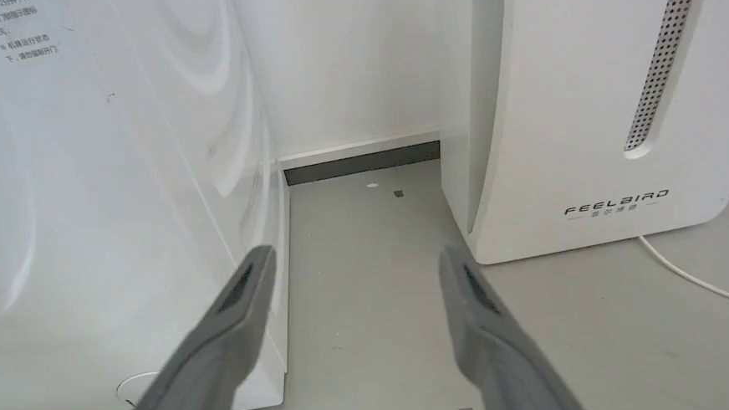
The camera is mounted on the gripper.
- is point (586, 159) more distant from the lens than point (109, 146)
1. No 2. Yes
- 2
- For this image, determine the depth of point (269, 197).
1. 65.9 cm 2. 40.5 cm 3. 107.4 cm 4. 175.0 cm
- 1
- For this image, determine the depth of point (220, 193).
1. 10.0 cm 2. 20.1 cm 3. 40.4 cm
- 3
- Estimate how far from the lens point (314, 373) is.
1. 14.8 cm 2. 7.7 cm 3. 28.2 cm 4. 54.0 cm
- 4
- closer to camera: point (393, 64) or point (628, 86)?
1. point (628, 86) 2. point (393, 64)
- 1
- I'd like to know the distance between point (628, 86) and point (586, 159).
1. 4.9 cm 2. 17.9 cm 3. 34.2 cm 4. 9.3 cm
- 4
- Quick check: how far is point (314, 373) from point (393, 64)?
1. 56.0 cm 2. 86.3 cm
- 1
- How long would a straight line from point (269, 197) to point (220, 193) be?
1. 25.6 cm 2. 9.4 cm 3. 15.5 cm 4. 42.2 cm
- 1
